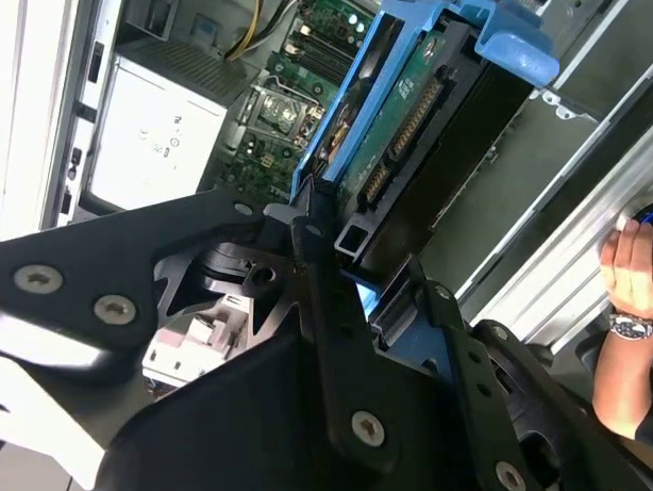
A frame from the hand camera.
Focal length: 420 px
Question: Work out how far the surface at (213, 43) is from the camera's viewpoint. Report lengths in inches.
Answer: Roughly 16.2 inches

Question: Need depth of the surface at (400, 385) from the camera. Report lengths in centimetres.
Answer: Roughly 8.3 centimetres

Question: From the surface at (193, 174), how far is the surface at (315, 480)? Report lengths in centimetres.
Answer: Roughly 29.4 centimetres

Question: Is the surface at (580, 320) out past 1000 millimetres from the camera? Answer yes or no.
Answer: No

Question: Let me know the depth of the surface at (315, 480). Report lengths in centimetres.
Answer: Roughly 6.1 centimetres

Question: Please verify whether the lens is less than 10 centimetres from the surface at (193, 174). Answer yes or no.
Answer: No

